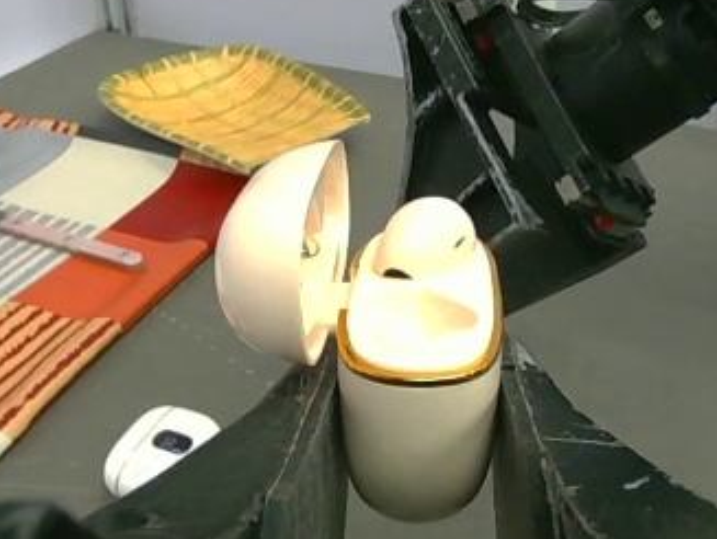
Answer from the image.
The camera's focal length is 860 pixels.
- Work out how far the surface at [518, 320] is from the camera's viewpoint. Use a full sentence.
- The distance between the lens and the surface at [518, 320] is 51.4 centimetres.
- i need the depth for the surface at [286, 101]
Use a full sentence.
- The distance from the camera to the surface at [286, 101] comes out to 73.7 centimetres.
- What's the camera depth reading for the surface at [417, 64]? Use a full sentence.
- The surface at [417, 64] appears at a camera distance of 31.2 centimetres.
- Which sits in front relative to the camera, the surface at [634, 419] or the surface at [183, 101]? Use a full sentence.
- Comparing the surface at [634, 419] with the surface at [183, 101], the nearer to the camera is the surface at [634, 419].
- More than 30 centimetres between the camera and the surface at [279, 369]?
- yes
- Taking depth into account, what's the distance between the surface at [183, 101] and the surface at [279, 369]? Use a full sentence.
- The surface at [279, 369] lies at a distance from the surface at [183, 101] of about 36.1 centimetres.
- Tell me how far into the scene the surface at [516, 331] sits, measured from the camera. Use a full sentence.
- The distance between the lens and the surface at [516, 331] is 50.4 centimetres.
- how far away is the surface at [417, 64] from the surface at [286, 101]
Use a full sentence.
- A string stretched from the surface at [286, 101] to the surface at [417, 64] would measure 43.8 centimetres.
